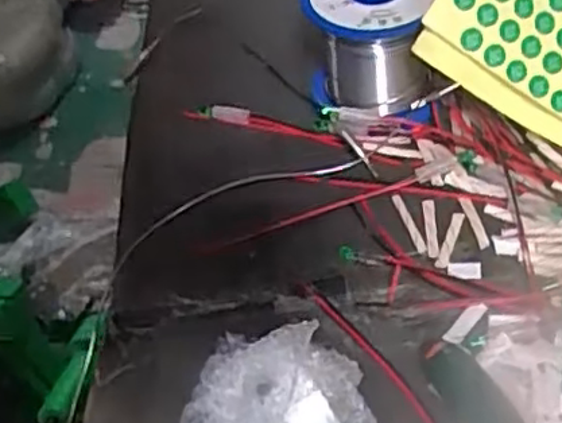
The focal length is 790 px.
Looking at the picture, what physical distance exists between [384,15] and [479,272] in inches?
4.69

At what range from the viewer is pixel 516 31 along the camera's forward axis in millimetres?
326

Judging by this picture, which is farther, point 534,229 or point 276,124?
point 276,124

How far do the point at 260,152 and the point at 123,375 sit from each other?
0.12 metres

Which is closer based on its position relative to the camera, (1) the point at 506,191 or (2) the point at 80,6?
(1) the point at 506,191

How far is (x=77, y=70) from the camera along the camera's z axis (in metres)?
1.69

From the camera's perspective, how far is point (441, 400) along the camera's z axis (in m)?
0.29

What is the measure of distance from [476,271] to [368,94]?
0.10 metres

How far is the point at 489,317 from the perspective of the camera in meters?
0.30

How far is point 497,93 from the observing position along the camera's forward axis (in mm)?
331

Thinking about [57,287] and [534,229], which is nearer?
[534,229]

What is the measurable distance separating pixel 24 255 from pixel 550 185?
833 mm

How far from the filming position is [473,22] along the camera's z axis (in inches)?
12.64

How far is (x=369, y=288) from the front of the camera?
1.057 ft

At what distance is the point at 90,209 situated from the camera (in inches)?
52.96

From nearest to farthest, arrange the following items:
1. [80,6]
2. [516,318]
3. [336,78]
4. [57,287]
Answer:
[516,318]
[336,78]
[57,287]
[80,6]

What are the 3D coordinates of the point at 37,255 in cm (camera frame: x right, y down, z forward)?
(-30.6, 5.3, 104.6)

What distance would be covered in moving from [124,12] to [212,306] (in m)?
1.75

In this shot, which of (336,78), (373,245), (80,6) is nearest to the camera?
(373,245)

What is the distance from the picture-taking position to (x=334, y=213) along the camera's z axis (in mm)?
352

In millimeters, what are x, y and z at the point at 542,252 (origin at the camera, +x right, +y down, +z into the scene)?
(108, 17, 321)

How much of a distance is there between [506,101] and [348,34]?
7.6 cm

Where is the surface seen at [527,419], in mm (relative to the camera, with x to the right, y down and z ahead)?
(86, 73, 277)
